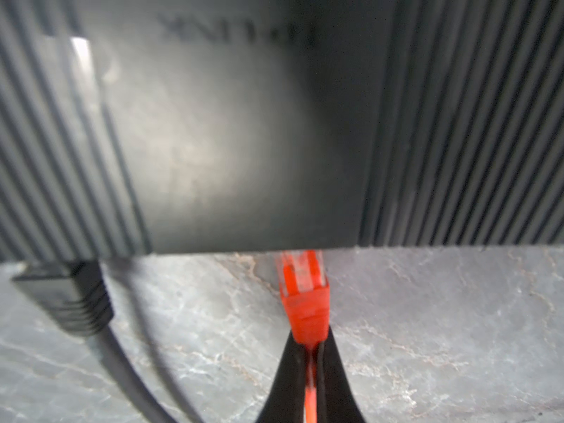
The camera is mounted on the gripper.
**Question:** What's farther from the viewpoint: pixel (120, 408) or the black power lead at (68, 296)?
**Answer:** pixel (120, 408)

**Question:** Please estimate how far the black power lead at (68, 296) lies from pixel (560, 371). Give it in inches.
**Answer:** 9.4 in

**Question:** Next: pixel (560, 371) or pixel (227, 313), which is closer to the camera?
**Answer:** pixel (227, 313)

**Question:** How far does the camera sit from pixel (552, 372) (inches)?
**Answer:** 5.0 in

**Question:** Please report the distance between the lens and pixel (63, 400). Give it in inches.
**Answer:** 4.7 in

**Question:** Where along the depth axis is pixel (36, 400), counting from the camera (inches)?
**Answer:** 4.7 in

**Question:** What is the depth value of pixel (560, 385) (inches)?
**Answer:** 5.3 in

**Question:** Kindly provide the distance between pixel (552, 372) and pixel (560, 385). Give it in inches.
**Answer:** 0.9 in

